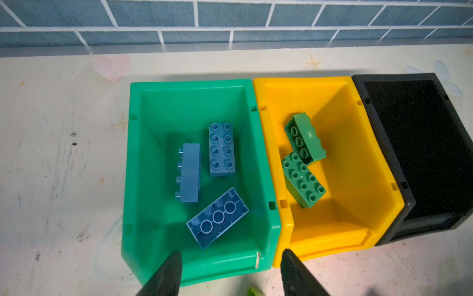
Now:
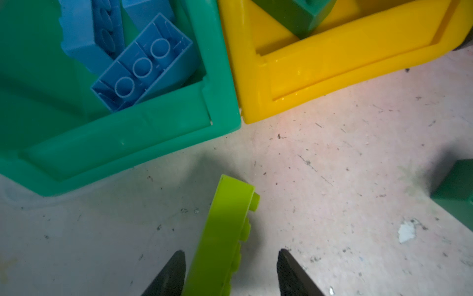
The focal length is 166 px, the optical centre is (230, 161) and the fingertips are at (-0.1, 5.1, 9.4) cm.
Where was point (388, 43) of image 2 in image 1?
[342, 243]
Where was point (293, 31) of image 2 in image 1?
[297, 201]
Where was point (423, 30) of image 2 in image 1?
[356, 240]
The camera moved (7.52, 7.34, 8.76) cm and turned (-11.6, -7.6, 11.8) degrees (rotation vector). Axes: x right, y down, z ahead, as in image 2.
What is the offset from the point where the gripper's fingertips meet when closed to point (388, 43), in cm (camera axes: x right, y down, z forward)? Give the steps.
In image 1: (342, 243)
Lens distortion: small, but non-square pixels can throw off triangulation
Estimated depth ≈ 8.2 cm
Right of the camera ≈ 7.8 cm
Down from the camera ≈ -5.5 cm
From the fingertips = (right, down, depth) - fingertips = (7.8, -5.5, 8.2) - (-0.1, 5.1, 9.4) = (7.9, -10.6, -1.2) cm
If I closed now, would that point be between the fingertips? no
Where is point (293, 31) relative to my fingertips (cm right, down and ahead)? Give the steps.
In image 1: (297, 201)
Lens distortion: small, but non-square pixels can throw off triangulation
Estimated depth ≈ 12.2 cm
Right of the camera ≈ 4.6 cm
Down from the camera ≈ -9.0 cm
From the fingertips = (right, down, depth) - fingertips = (4.6, -9.0, 12.2) - (-0.1, 5.1, 9.4) = (4.7, -14.1, 2.8) cm
If I closed now, would that point be between the fingertips? no
